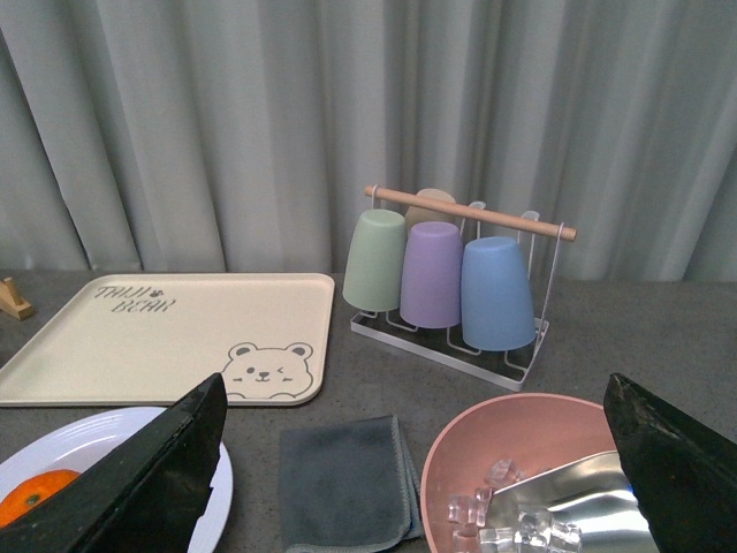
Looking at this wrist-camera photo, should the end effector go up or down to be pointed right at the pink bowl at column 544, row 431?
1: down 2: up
1
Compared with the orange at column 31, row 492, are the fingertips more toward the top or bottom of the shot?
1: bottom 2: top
2
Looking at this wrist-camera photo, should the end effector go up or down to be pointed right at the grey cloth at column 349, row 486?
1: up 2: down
2
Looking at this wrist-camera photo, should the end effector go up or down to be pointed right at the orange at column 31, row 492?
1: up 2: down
2
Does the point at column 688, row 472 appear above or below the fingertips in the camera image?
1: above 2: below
2
